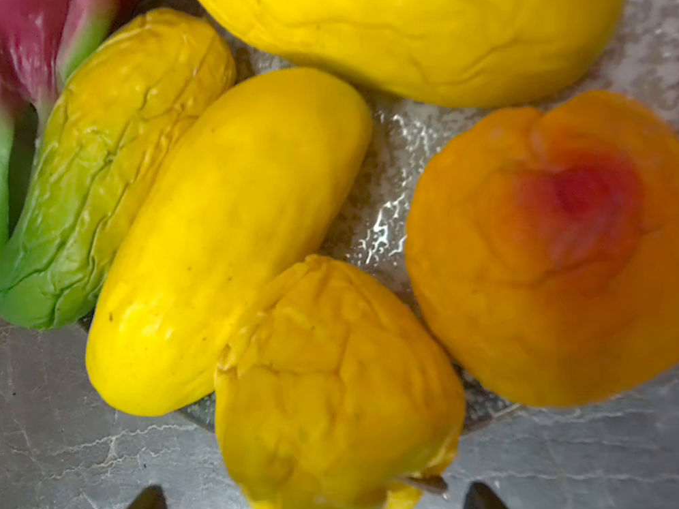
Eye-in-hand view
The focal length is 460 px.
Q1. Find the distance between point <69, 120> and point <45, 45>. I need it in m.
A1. 0.029 m.

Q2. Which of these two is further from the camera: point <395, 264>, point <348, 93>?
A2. Point <395, 264>.

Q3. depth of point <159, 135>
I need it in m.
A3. 0.145 m.

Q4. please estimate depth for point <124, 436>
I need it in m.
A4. 0.203 m.

